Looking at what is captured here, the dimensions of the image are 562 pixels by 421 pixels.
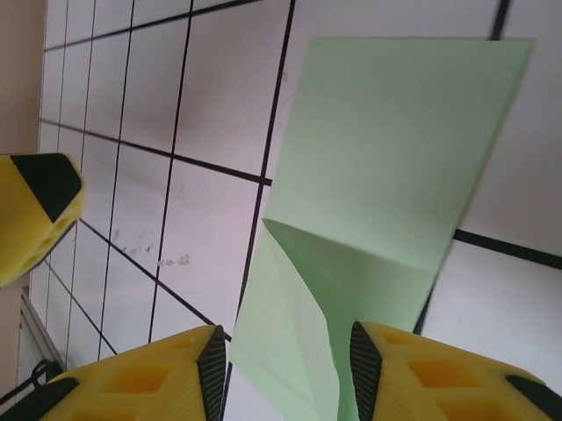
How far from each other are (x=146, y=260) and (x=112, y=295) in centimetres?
8.2

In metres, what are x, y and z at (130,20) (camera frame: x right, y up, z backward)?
(-0.135, 0.174, -0.309)

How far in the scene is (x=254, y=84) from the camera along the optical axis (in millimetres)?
198

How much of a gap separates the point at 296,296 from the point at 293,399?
5.5 centimetres

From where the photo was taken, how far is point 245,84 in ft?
0.66

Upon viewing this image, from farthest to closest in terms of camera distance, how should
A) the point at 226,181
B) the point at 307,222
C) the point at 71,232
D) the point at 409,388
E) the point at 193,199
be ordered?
1. the point at 71,232
2. the point at 193,199
3. the point at 226,181
4. the point at 307,222
5. the point at 409,388

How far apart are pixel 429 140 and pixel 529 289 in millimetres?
61

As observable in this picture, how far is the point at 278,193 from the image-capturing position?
0.18 metres

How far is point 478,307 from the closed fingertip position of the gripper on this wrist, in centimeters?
7.2

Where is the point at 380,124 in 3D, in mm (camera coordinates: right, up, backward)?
(42, 38, -145)

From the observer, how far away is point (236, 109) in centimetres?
20.8

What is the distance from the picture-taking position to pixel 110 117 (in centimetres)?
34.1

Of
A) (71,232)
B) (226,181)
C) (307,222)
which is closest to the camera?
(307,222)

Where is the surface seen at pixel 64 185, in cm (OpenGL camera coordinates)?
(-8.6, 1.1, -13.7)

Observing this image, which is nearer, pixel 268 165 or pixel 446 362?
pixel 446 362

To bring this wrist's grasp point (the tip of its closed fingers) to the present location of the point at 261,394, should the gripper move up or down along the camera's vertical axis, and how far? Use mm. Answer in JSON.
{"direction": "down", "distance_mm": 68}

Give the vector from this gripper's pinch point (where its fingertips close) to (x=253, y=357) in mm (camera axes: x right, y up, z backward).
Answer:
(-18, -48, -107)

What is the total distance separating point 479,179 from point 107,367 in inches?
4.85

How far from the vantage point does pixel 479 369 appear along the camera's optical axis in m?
0.07

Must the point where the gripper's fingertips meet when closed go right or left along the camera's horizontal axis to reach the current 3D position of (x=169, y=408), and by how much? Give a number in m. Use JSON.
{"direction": "left", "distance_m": 0.020}

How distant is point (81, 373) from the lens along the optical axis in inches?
2.62

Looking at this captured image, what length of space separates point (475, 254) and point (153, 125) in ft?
0.82

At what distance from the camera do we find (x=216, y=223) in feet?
0.73

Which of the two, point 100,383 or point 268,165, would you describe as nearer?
point 100,383

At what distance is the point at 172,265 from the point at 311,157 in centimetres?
14.8

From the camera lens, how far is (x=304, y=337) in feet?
0.57

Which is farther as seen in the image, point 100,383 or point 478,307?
point 478,307
